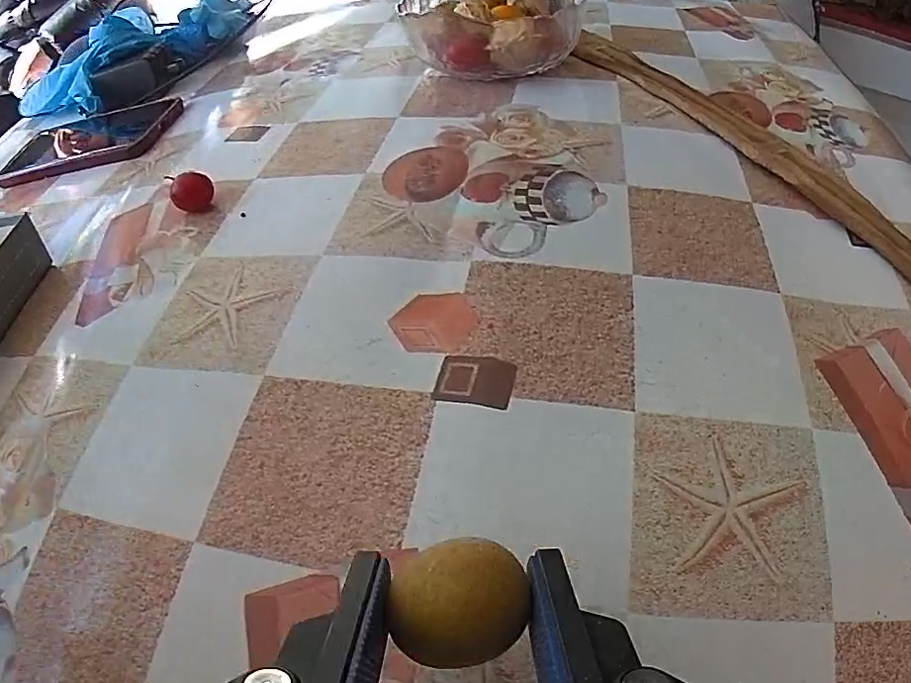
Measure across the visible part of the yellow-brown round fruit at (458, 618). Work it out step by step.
Real size ~ 2.4 cm
Endpoints: (458, 538), (458, 667)
Size in pixels = 667 - 538 = 129 px
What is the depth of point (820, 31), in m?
1.302
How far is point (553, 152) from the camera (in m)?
0.285
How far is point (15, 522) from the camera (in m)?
0.179
